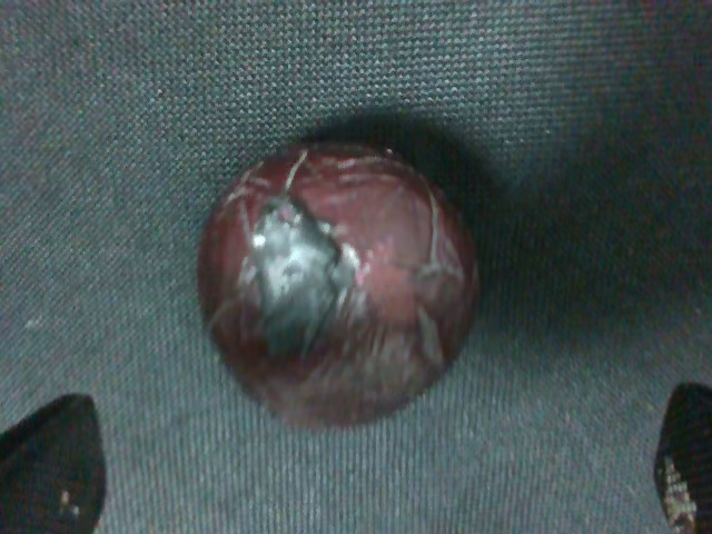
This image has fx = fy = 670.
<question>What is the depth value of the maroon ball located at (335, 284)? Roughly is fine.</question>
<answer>119 millimetres.</answer>
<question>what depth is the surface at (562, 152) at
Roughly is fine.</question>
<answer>168 millimetres.</answer>
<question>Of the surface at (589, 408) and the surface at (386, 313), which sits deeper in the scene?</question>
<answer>The surface at (589, 408).</answer>
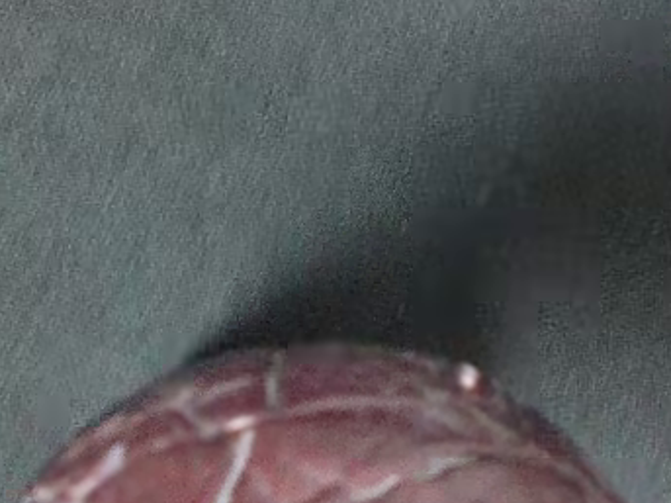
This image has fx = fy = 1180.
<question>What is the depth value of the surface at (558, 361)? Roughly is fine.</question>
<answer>262 millimetres.</answer>
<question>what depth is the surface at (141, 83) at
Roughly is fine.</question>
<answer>258 millimetres.</answer>
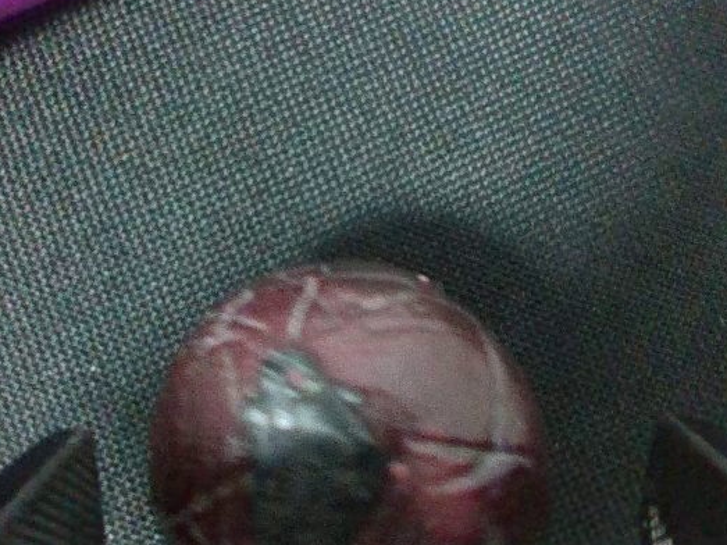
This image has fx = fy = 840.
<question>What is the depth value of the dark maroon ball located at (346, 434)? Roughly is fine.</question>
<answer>102 millimetres.</answer>
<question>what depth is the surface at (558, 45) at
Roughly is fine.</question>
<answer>164 millimetres.</answer>
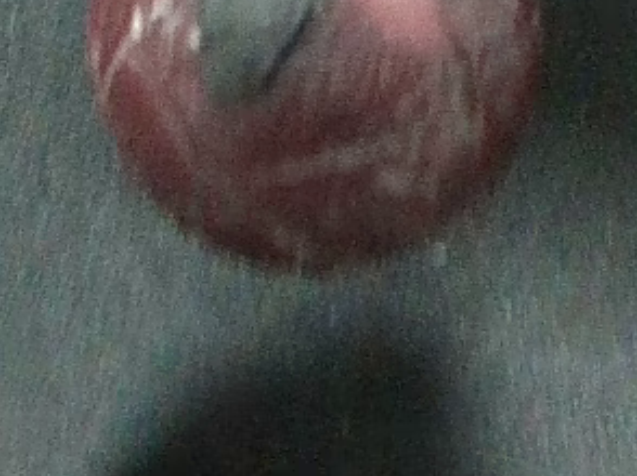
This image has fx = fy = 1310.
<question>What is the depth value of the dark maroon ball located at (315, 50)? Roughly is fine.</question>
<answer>142 millimetres.</answer>
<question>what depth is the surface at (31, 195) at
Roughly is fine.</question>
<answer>198 millimetres.</answer>
